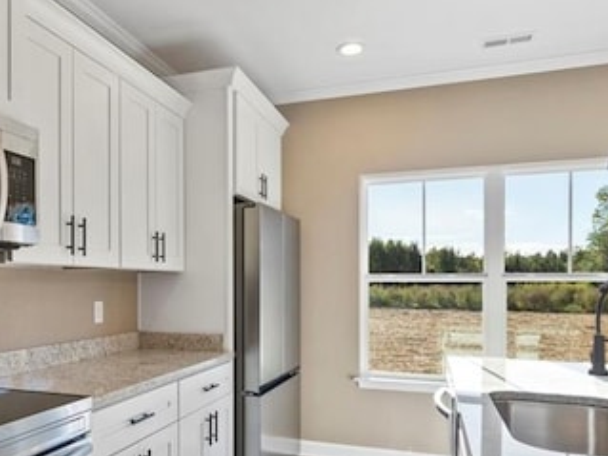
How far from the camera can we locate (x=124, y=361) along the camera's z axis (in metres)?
2.62

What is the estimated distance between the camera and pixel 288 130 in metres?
4.33

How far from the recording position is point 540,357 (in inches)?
148

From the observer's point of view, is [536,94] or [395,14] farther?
[536,94]

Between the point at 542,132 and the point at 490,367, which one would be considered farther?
the point at 542,132

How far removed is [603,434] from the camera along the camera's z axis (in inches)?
75.4

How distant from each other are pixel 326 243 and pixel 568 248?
1608mm

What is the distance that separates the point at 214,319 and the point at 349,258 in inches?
53.4

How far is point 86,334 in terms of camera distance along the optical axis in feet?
8.95

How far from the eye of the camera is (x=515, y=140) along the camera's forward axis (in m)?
3.97

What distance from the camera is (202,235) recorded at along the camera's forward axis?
3.23 meters

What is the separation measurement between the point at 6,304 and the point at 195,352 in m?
1.16

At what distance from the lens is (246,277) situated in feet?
10.4

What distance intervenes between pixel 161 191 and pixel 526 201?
2466 millimetres

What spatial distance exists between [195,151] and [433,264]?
188 centimetres

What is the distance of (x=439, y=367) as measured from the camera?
3982 millimetres

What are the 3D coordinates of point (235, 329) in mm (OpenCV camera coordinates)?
(-411, 602, 3166)

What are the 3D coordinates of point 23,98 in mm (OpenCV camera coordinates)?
(-1011, -461, 1945)

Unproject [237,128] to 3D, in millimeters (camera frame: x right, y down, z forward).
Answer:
(-414, -578, 3359)

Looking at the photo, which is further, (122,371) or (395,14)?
(395,14)

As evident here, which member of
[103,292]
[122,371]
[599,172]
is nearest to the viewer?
[122,371]

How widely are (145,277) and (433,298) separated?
2048mm

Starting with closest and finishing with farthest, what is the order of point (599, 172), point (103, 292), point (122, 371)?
point (122, 371) < point (103, 292) < point (599, 172)
